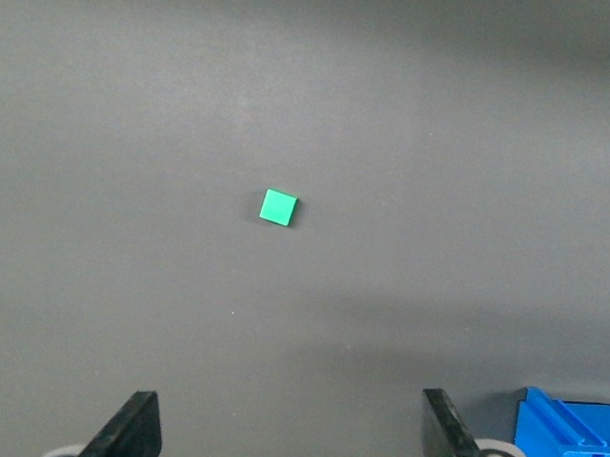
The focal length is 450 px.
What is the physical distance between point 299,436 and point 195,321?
8.34 inches

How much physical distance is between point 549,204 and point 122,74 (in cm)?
55.4

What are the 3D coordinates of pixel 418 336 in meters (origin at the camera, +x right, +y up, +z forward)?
(0.149, -0.143, 0.580)

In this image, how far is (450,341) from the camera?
57.9cm

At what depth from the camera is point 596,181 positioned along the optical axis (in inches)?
21.76

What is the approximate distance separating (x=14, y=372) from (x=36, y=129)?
0.326 m

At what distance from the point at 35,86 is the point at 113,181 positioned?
0.479 feet

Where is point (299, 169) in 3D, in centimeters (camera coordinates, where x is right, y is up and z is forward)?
(-0.6, 7.3, 56.6)

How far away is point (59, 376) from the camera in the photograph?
606 millimetres

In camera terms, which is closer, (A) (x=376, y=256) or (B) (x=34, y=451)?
(A) (x=376, y=256)

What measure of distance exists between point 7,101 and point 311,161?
383 mm

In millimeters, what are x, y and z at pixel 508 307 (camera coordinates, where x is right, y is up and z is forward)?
(266, -104, 571)

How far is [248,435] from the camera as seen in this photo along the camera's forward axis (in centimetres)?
60.3

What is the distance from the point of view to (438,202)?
562mm

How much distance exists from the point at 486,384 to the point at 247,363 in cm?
32.1

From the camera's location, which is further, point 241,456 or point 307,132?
point 241,456

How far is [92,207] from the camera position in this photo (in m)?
0.581

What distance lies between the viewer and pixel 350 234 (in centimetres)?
57.1

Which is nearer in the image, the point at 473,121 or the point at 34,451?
the point at 473,121

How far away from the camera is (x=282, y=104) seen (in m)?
0.560

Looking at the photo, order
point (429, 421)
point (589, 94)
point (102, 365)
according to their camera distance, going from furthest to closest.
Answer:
point (102, 365) > point (589, 94) > point (429, 421)

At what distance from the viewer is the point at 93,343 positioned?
59.9cm

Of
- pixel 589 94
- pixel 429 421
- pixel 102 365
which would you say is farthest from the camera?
pixel 102 365
